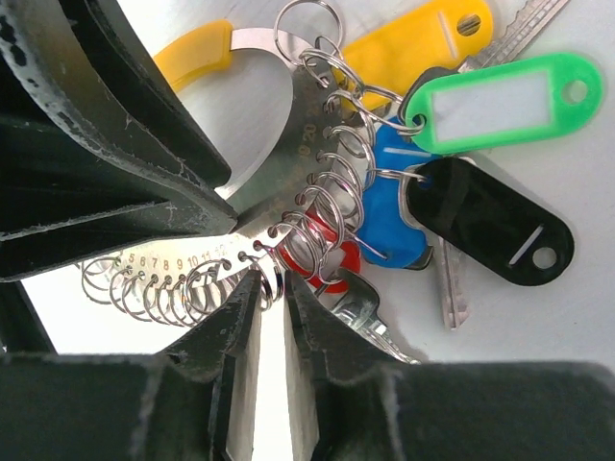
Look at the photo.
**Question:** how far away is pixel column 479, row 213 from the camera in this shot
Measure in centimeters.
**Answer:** 12.3 cm.

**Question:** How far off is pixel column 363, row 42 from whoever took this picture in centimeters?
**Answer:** 13.0 cm.

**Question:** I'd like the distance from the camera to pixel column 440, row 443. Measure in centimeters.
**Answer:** 3.1 cm.

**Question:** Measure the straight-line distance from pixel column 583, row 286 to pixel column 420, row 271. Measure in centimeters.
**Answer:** 4.4 cm.

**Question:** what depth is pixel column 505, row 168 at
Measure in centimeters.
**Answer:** 12.4 cm.

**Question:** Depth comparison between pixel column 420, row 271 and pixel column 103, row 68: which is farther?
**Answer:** Pixel column 420, row 271.

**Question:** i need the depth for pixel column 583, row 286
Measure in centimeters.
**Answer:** 12.0 cm.

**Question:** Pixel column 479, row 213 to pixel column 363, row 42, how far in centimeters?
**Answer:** 6.3 cm.

